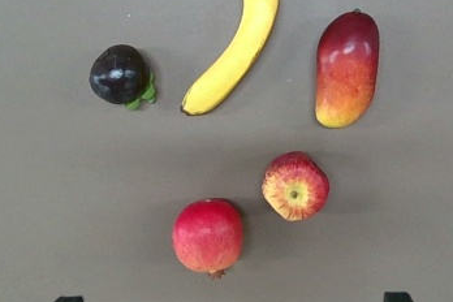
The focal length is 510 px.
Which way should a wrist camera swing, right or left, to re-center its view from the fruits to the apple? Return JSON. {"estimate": "right"}
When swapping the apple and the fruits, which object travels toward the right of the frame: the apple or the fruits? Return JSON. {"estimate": "the fruits"}
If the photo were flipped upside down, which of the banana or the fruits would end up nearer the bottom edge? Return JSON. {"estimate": "the banana"}
